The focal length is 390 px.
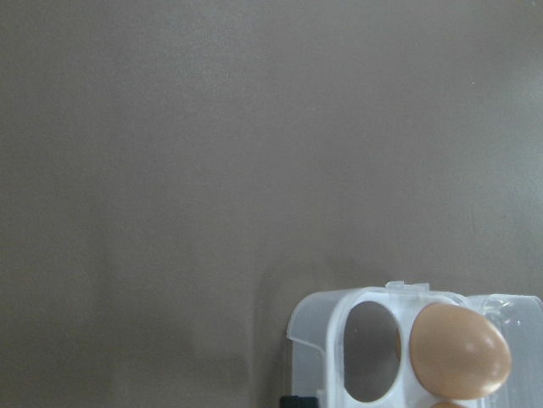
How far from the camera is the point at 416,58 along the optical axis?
288 millimetres

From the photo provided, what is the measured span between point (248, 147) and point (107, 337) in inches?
4.04

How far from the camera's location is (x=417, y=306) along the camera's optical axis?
0.18 m

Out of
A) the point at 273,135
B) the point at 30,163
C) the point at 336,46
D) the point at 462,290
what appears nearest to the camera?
the point at 30,163

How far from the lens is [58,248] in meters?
0.14

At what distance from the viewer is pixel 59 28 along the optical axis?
0.505 ft

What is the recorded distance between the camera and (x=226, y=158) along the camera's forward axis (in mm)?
185

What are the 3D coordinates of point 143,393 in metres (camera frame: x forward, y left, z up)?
(0.146, 0.048, -0.069)

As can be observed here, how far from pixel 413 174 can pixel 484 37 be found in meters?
0.19

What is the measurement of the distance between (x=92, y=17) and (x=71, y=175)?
0.07 meters

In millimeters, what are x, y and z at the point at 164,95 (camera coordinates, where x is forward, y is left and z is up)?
(173, 47, 48)

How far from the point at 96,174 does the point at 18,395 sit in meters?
0.08

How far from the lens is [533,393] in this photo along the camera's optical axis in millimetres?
262

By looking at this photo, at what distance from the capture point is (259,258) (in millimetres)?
184

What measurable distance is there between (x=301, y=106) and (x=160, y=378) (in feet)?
0.49

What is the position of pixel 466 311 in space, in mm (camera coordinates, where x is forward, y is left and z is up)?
(180, -88, -48)

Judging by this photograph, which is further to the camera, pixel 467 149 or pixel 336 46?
pixel 467 149

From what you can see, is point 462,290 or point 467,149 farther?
point 467,149

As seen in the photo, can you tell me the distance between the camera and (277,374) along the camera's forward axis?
7.00 inches

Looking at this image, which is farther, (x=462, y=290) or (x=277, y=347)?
(x=462, y=290)

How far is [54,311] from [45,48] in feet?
0.32

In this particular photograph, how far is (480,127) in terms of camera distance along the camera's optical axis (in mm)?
322

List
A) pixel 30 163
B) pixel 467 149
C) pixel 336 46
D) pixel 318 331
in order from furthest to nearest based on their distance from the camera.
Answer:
1. pixel 467 149
2. pixel 336 46
3. pixel 318 331
4. pixel 30 163
